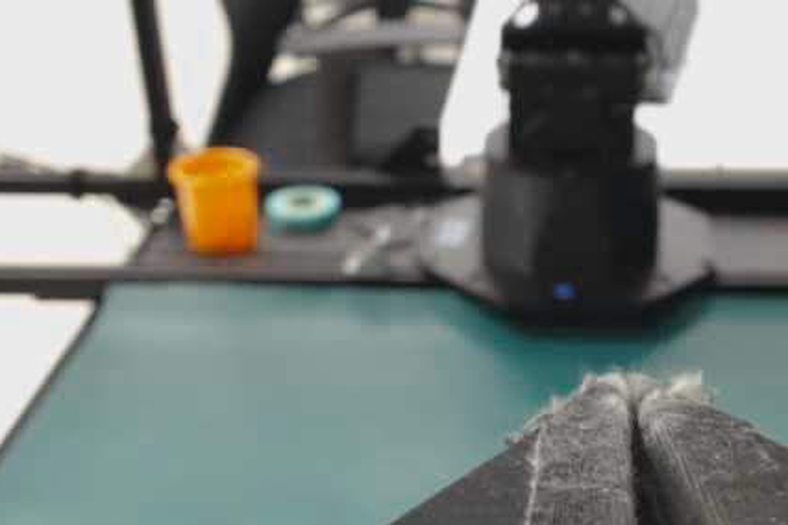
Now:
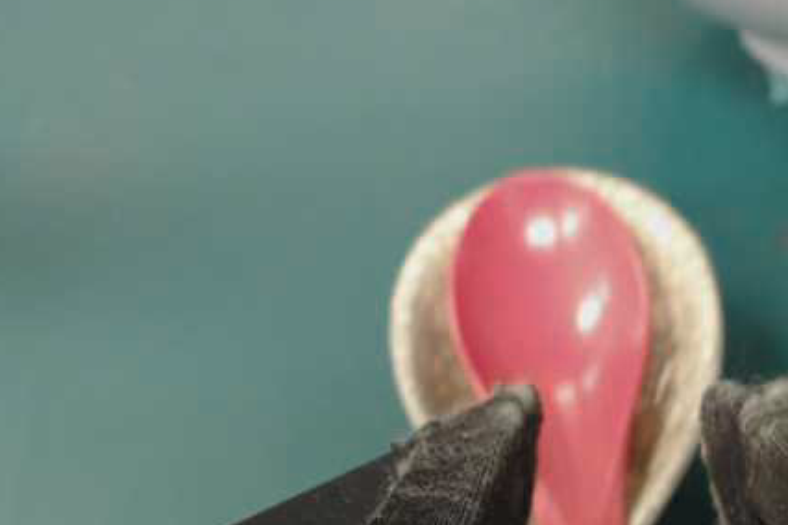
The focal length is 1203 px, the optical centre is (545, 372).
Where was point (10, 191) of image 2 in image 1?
out of view
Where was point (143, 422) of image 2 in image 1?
out of view
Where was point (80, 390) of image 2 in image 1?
out of view
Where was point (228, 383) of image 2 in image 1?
out of view
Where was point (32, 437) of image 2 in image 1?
out of view
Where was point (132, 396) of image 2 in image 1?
out of view
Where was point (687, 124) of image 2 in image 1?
out of view
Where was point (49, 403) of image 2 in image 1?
out of view
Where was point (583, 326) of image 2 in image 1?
out of view
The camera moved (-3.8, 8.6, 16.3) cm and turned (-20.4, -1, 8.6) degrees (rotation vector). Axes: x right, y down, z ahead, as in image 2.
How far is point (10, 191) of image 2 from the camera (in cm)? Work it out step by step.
In image 1: out of view, so can't triangulate
Depth by eye ≈ 30.5 cm
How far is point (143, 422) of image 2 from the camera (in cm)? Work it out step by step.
In image 1: out of view, so can't triangulate
Depth by eye ≈ 25.7 cm
